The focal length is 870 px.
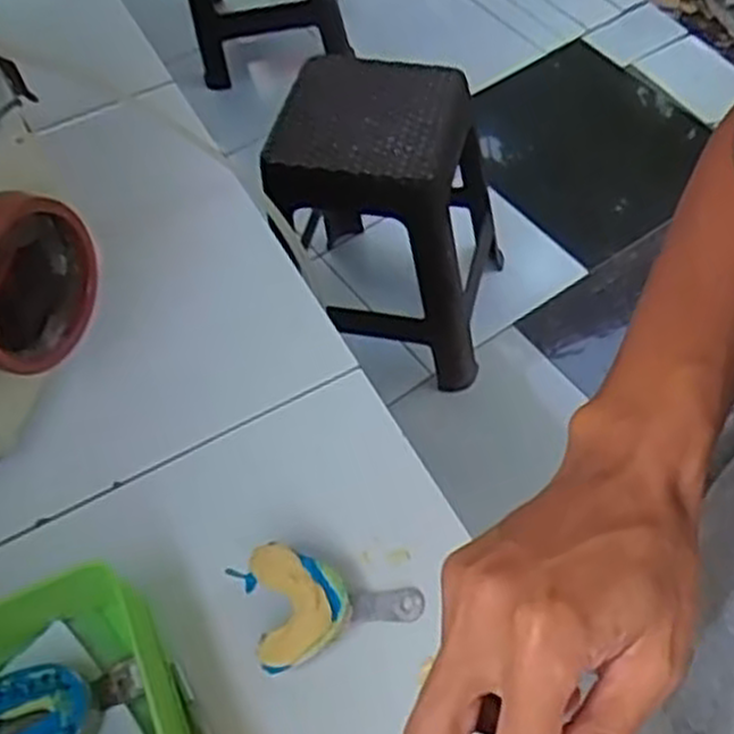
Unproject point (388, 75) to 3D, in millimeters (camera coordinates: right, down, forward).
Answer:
(39, -457, 1410)

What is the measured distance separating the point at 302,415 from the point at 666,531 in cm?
40.0

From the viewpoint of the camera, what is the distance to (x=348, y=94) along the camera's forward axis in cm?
139.4

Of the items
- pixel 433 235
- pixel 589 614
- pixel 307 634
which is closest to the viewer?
pixel 589 614

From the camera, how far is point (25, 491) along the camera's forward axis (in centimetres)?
75.6

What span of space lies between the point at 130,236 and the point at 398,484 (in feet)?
1.081

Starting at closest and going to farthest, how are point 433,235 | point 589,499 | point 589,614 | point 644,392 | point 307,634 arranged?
point 589,614, point 589,499, point 644,392, point 307,634, point 433,235

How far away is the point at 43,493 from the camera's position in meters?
0.761

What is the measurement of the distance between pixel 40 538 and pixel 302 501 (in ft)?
0.578

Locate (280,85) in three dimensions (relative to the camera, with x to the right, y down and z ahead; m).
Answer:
(-0.208, -0.706, 2.296)

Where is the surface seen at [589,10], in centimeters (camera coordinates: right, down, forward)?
(54.9, -86.9, 213.1)

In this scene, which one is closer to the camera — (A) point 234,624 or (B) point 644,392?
(B) point 644,392

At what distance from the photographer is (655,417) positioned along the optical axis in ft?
1.021

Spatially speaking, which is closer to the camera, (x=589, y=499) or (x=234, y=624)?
(x=589, y=499)

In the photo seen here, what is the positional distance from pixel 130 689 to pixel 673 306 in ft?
1.291

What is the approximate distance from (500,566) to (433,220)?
1.130 metres

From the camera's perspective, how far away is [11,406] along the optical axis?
0.628 metres

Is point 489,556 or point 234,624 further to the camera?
point 234,624

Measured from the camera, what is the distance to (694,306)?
13.35 inches

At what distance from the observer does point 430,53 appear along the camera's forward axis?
2.181 metres

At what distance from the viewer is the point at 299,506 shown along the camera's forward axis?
61.9 centimetres

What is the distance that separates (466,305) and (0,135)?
3.266 ft

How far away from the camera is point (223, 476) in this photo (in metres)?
0.628
